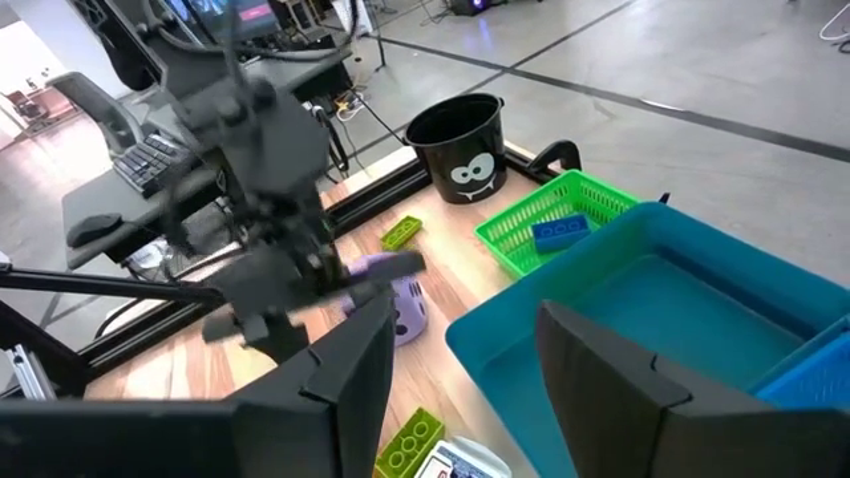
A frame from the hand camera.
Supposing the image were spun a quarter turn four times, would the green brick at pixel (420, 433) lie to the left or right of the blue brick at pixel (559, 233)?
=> left
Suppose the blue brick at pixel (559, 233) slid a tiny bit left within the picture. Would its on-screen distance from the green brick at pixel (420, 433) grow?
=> no
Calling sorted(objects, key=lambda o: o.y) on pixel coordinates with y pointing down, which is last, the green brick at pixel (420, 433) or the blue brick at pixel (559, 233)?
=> the green brick
